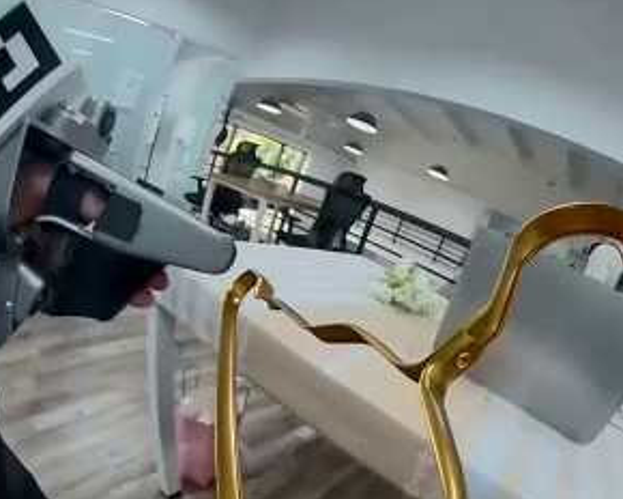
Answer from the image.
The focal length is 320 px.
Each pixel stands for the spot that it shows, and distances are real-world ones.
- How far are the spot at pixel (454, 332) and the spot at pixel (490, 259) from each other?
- 145mm
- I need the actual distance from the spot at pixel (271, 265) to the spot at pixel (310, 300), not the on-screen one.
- 206mm
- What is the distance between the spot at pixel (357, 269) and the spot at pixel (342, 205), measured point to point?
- 2040mm
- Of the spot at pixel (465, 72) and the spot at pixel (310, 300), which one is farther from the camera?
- The spot at pixel (465, 72)
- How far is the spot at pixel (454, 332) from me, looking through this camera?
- 518mm
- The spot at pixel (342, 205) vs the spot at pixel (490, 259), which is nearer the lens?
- The spot at pixel (490, 259)
